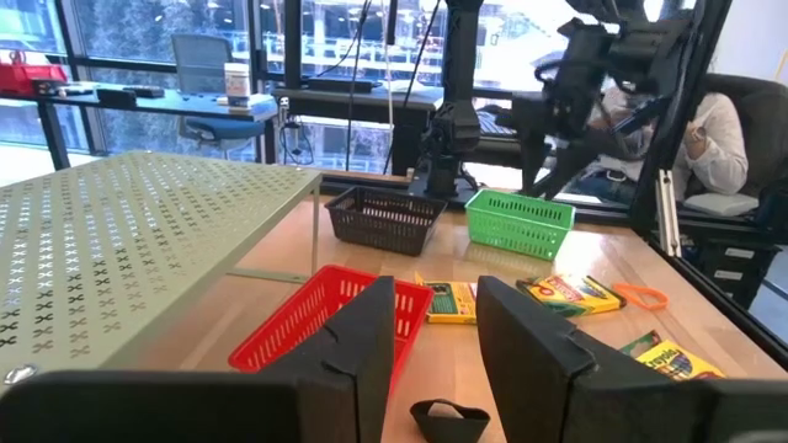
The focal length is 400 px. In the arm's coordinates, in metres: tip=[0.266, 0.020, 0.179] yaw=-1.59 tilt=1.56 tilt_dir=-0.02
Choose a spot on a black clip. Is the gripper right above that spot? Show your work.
Black clip: pixel (450, 417)
Going straight down, the gripper lands: below the image
Error right in the image ~ 0.042 m
Error up in the image ~ 0.121 m
Image right, in the arm's axes = (cos(yaw), sin(yaw)) = (cos(-1.59), sin(-1.59)) = (-0.019, -1.000)
Image up, in the arm's axes = (-sin(yaw), cos(yaw)) = (1.000, -0.019)
Move = error right * image right + error up * image up = 0.042 * (-0.019, -1.000) + 0.121 * (1.000, -0.019) = (0.120, -0.044) m
Target = tip + move = (0.266, 0.020) + (0.120, -0.044) = (0.386, -0.024) m
Distance to move = sqrt(0.120**2 + (-0.044)**2) = 0.128 m
Lined up (within 0.02 m)? 0.128 >= 0.02, so no
